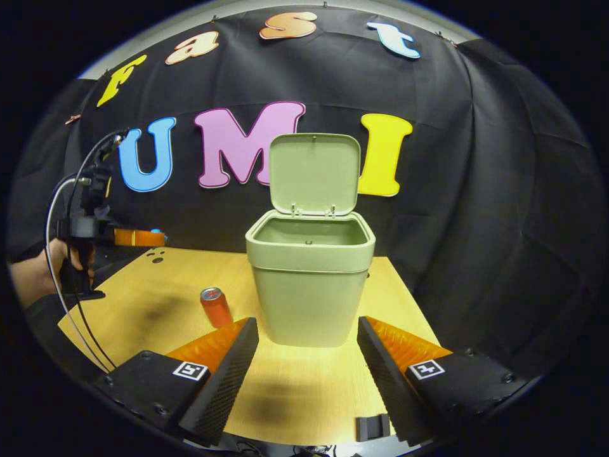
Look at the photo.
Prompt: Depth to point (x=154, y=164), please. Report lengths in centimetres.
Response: 56.4 cm

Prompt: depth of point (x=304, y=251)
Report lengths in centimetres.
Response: 29.1 cm

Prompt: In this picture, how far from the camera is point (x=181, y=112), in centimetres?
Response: 48.5 cm

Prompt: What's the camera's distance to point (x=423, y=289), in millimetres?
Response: 781 mm

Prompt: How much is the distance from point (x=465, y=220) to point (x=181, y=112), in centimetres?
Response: 110.0 cm

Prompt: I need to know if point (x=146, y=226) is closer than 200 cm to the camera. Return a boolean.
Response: True

